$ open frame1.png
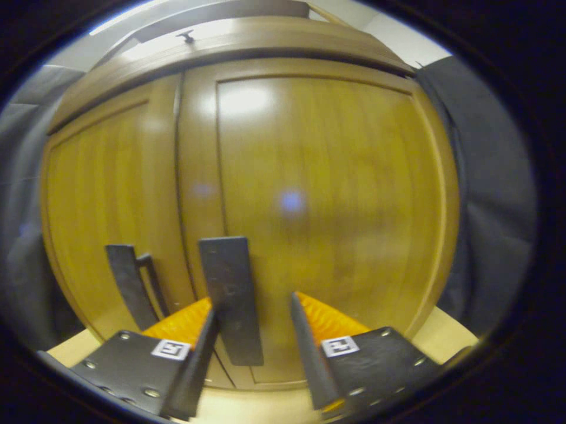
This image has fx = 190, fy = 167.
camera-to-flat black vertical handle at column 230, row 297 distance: 11.2 centimeters
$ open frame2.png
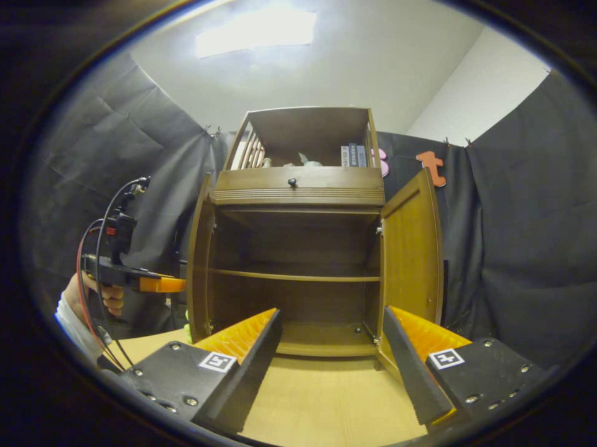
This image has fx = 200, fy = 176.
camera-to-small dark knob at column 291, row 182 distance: 60.0 centimeters
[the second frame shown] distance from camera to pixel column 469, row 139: 102.5 centimeters
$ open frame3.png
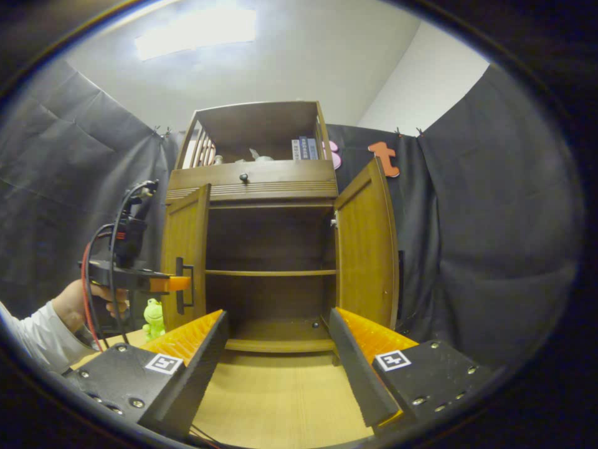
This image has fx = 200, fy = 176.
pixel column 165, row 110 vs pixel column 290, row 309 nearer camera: pixel column 290, row 309
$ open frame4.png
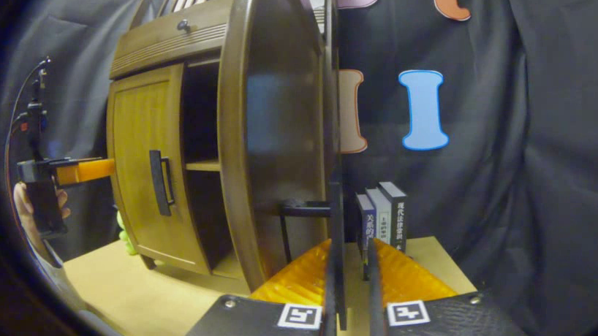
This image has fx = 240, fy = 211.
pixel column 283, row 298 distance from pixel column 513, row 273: 110.9 centimeters
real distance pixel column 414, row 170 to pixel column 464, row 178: 19.7 centimeters
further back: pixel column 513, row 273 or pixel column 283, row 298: pixel column 513, row 273
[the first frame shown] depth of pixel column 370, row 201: 15.1 centimeters
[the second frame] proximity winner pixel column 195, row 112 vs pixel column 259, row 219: pixel column 259, row 219
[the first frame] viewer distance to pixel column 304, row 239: 14.5 centimeters
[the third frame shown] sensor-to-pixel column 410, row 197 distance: 107.0 centimeters
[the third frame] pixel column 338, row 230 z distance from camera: 57.0 centimeters
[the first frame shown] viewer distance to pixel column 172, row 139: 12.6 centimeters
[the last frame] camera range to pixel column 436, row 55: 62.7 centimeters
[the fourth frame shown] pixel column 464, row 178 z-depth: 67.4 centimeters
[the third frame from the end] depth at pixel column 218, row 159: 110.9 centimeters
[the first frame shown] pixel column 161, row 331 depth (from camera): 6.9 centimeters
